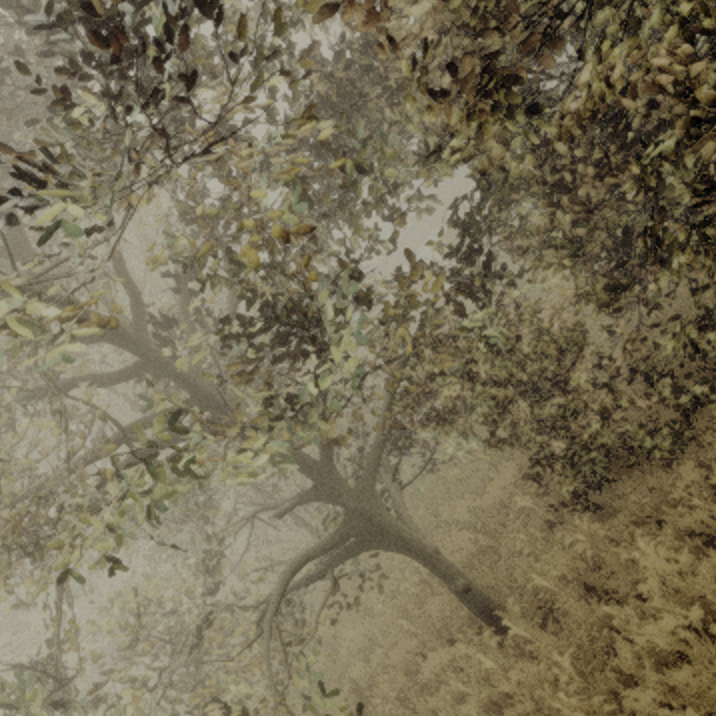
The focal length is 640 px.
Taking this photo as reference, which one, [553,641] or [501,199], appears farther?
[501,199]

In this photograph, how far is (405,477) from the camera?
13.4m

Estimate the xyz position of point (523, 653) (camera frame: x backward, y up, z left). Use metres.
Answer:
(-7.28, -3.30, -1.77)

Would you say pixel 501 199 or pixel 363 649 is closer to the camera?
pixel 501 199

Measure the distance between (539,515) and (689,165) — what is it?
5.48m

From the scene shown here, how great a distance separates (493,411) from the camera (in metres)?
6.60

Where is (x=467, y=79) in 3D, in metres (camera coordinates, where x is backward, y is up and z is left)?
(-3.14, 1.27, -0.46)

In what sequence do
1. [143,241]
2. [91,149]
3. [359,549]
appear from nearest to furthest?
[91,149] < [359,549] < [143,241]

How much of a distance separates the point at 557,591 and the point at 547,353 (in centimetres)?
263

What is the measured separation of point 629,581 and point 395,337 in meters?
3.95

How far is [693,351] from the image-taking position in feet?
21.0

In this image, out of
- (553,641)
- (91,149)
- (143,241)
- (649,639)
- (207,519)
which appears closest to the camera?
(91,149)

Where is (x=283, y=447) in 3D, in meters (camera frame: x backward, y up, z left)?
(-4.99, -0.71, 0.62)

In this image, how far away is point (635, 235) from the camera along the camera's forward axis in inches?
264

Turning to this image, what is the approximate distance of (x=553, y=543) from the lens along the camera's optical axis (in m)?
8.05

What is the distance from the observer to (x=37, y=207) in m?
2.55

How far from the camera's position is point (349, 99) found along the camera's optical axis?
7.02 meters

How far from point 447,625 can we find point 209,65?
24.5 feet

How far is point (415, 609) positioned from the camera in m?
9.52

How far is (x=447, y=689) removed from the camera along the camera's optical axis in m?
7.56

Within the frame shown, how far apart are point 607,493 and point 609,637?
192cm

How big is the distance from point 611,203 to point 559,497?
335 centimetres
